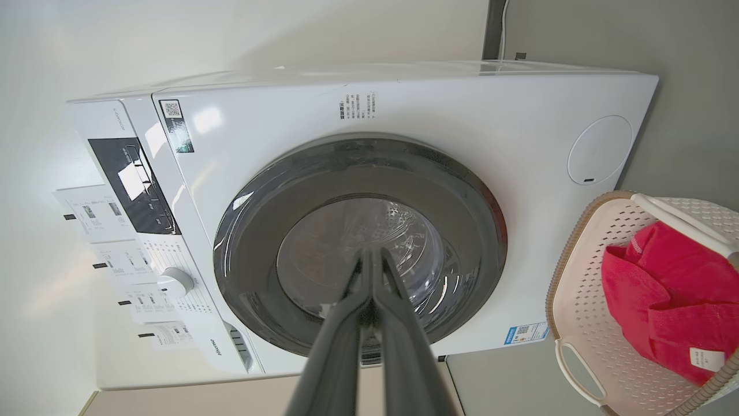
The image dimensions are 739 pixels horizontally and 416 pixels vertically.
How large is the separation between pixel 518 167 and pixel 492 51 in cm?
58.6

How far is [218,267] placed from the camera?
0.44m

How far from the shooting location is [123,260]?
1.08 m

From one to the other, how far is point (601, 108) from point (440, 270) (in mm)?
350

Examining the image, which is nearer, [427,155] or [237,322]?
[427,155]

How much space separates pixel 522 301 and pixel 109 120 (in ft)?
2.55

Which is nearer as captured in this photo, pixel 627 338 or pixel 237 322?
pixel 627 338

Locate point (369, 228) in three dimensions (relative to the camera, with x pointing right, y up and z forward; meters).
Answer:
(0.004, -0.035, 0.493)

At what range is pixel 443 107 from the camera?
37.2 centimetres

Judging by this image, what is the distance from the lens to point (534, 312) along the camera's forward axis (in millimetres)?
620

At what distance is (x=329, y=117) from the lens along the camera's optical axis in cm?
37.2

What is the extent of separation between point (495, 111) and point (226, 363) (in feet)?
2.44

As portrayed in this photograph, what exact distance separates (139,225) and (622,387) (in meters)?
0.78

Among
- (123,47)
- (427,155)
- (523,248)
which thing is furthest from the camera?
(123,47)

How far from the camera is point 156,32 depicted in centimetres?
73.2

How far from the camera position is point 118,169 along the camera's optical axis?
388mm

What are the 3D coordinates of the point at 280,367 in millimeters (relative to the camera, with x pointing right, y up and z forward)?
(-200, -369, 646)

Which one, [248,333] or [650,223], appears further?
[248,333]

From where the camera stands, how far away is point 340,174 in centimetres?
37.4

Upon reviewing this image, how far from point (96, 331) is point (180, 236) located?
1.39m

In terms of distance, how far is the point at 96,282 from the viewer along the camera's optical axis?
44.55 inches

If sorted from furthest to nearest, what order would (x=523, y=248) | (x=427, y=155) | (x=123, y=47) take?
1. (x=123, y=47)
2. (x=523, y=248)
3. (x=427, y=155)

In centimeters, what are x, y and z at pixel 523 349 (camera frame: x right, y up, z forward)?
(46.8, -42.2, 82.6)
